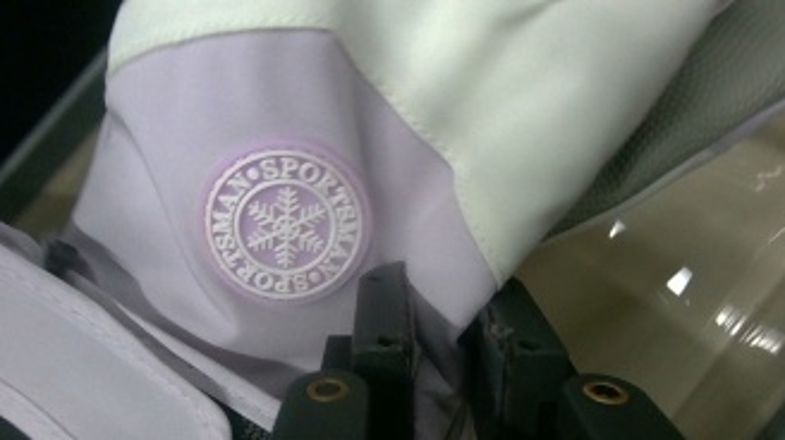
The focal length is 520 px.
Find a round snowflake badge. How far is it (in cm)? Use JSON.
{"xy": [288, 221], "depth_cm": 8.1}
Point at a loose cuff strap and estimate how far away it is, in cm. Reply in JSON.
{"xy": [58, 369], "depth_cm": 9.4}
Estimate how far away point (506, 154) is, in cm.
7.7
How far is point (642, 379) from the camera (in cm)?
15.9
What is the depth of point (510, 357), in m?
0.076
